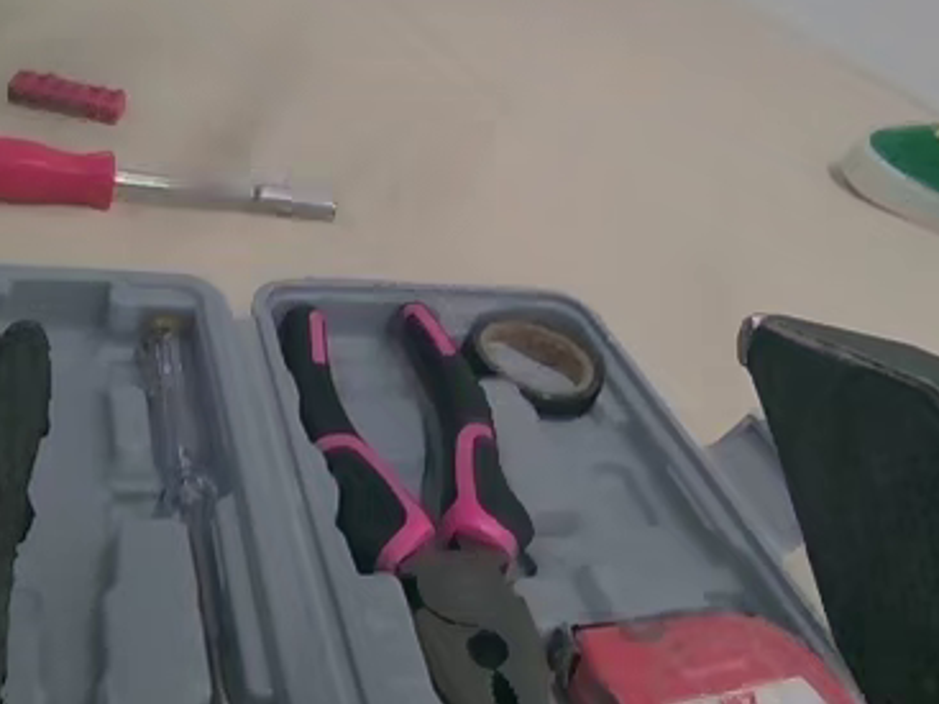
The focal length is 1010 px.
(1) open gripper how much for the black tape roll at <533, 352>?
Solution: Approx. 4.4 centimetres.
